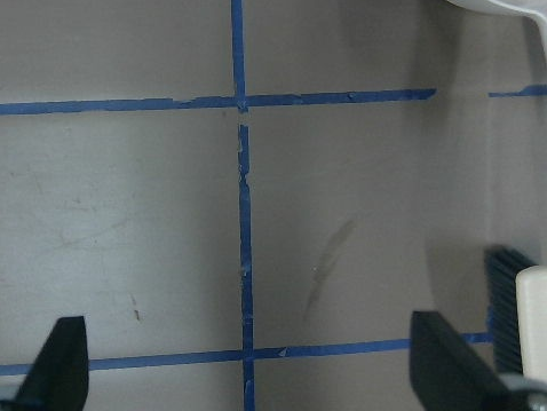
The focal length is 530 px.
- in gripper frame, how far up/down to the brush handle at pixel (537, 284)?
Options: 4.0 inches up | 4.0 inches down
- 4.0 inches down
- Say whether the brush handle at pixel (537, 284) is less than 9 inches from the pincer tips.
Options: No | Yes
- No
